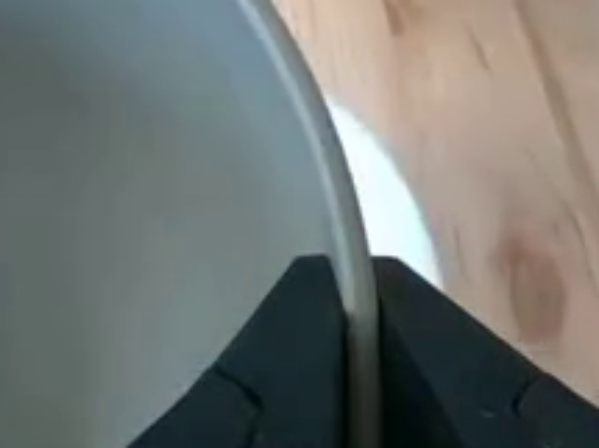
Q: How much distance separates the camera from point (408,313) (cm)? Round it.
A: 9 cm
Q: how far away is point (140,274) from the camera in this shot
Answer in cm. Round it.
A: 14 cm
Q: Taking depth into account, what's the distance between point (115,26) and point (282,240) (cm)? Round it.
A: 4 cm
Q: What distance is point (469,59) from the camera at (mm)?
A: 313 mm
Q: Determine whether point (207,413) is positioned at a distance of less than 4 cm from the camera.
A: No
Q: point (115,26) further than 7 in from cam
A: No
